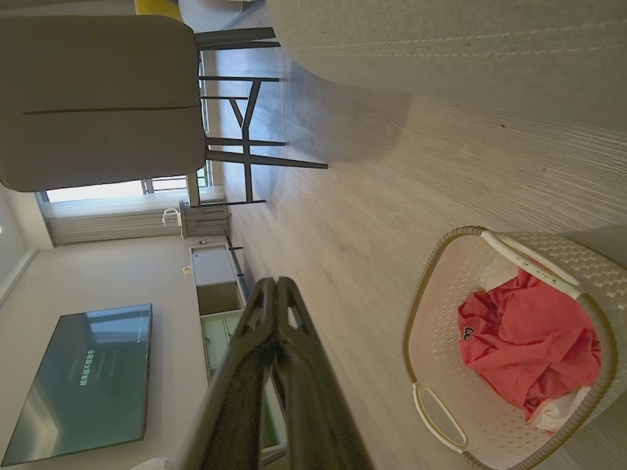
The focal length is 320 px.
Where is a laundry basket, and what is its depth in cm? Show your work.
Pixel: (470, 418)
Endpoints: (438, 439), (585, 247)
Apparent size = √((585 - 438)² + (439 - 247)²) = 242 px
Actual size ≈ 31.1 cm
Depth = focal length × actual size / apparent size = 320 × 31.1 / 242 = 41.1 cm
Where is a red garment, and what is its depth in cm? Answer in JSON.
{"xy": [528, 335], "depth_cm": 39.1}
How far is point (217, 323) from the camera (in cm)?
205.5
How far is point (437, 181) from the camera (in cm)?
61.7
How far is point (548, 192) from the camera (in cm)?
42.3
